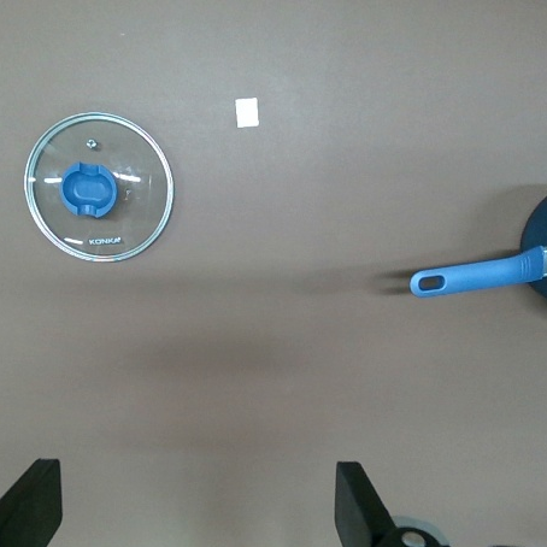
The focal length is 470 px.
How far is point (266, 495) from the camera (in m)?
0.658
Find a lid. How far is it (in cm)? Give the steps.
Location: (99, 177)
Edges: (45, 133), (152, 240)
Size in pixels = sqrt((152 - 45)**2 + (240 - 133)**2) = 151 px
Physical size ~ 17.3 cm
Distance from the camera = focal length * physical size / size in pixels = 470 * 17.3 / 151 = 53.8 cm
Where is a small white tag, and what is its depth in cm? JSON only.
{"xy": [246, 107], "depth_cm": 53.6}
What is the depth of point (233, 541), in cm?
67.6
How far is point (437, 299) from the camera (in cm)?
59.7
